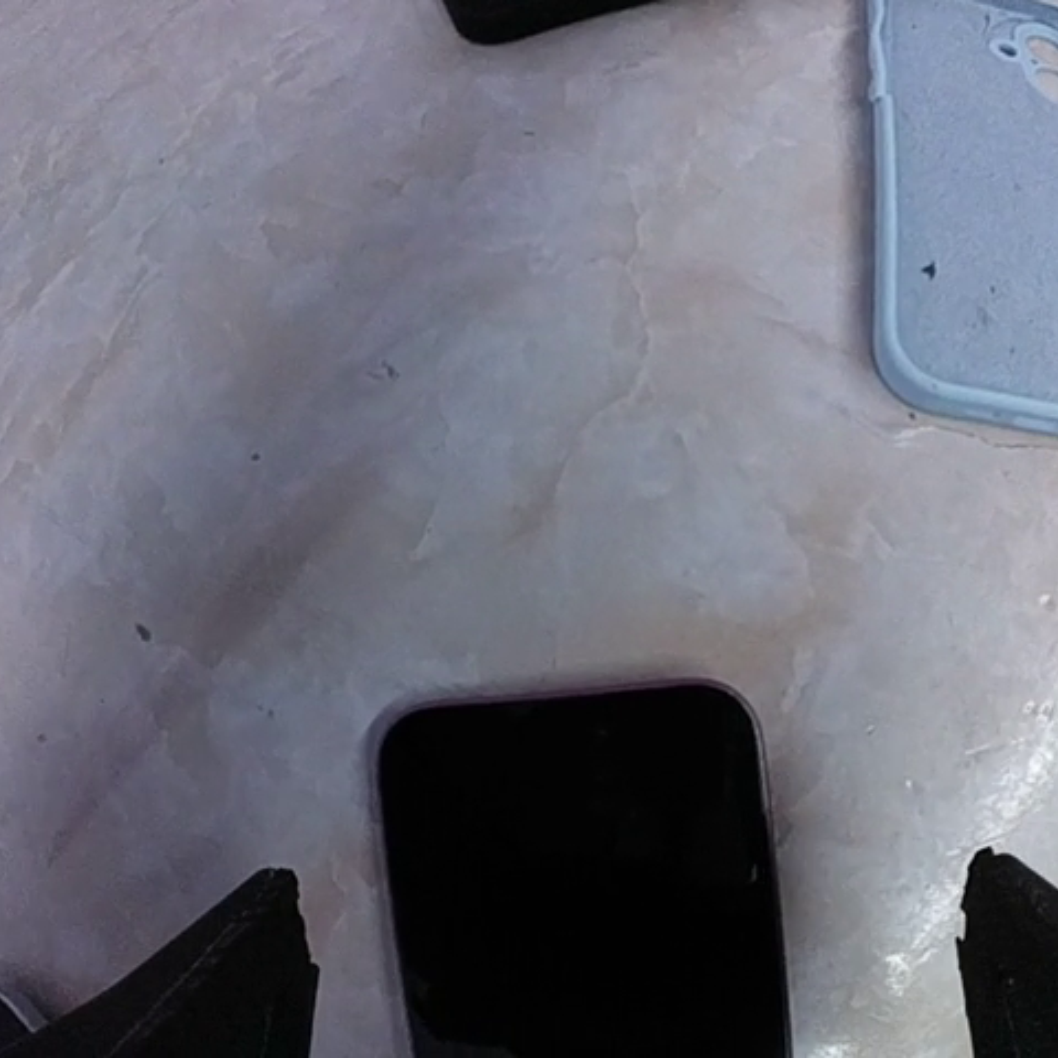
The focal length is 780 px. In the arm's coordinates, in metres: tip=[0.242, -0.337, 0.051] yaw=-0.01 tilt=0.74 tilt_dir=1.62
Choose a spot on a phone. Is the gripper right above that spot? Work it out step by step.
Phone: at (585, 882)
Going straight down, the gripper lands at: (644, 872)
Offset right in the picture ≈ -0.011 m
Offset up in the picture ≈ -0.002 m
Picture right, in the arm's axes = (cos(yaw), sin(yaw)) = (cos(-0.01), sin(-0.01)) = (1.000, -0.010)
Picture up, in the arm's axes = (-sin(yaw), cos(yaw)) = (0.010, 1.000)
Move = offset right × picture right + offset up × picture up = -0.011 × (1.000, -0.010) + (-0.002) × (0.010, 1.000) = (-0.011, -0.002) m
New position = tip + move = (0.242, -0.337) + (-0.011, -0.002) = (0.231, -0.339) m
Length of the move = √((-0.011)² + (-0.002)²) = 0.011 m
Lined up (within 0.02 m)? 0.011 < 0.02, so yes
